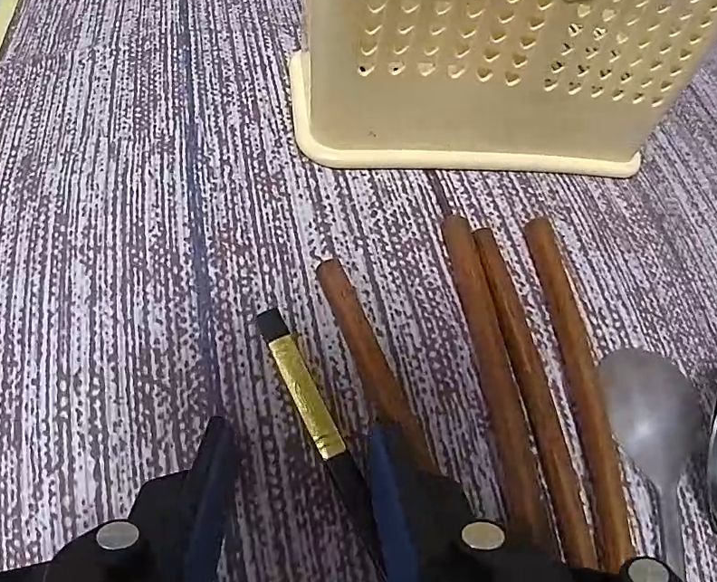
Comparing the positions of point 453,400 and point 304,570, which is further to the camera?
point 453,400

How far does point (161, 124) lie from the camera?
6.89 inches

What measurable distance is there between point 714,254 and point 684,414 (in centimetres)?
7.3

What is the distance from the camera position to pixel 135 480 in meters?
0.118

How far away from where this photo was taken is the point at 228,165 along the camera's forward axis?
169 millimetres

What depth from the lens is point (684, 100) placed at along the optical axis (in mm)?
232

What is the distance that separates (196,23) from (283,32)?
37 millimetres

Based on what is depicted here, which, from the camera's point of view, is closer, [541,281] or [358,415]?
[358,415]

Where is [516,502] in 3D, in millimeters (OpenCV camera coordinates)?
(40, 52, 127)

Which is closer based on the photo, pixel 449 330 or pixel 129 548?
pixel 129 548

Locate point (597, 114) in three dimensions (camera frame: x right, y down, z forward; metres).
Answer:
(0.081, -0.058, 0.168)

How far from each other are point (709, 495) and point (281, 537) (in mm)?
117

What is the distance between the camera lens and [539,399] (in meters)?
0.139

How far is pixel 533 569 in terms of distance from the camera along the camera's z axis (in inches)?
2.69

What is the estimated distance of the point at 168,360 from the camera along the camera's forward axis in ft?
0.443

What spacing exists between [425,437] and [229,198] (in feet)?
0.294

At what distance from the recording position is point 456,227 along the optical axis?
6.44 inches

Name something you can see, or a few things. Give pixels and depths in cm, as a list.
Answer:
- counter [83,119]: 17.3 cm
- gold-banded black chopstick [301,390]: 13.2 cm
